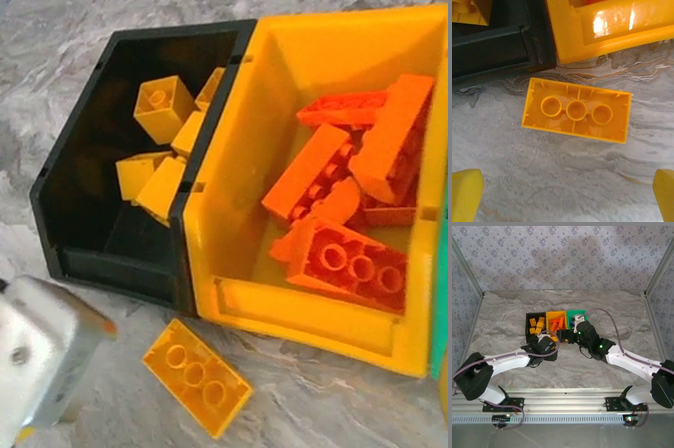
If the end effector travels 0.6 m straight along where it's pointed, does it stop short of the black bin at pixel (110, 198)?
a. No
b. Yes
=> a.
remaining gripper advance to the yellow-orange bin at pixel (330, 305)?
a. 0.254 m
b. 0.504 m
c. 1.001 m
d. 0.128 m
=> d.
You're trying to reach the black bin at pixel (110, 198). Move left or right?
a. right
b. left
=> b.
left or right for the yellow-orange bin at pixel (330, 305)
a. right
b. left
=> a.
